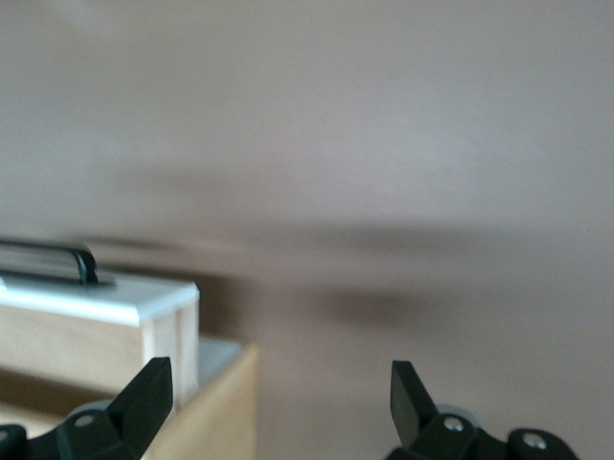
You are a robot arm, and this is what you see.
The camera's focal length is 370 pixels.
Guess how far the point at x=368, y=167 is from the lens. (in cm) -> 39.9
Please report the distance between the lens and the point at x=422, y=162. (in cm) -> 38.4
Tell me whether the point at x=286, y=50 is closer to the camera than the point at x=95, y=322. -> No
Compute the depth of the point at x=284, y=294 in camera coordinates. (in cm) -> 44.3
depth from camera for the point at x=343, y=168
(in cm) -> 40.6
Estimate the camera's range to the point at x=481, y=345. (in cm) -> 39.0
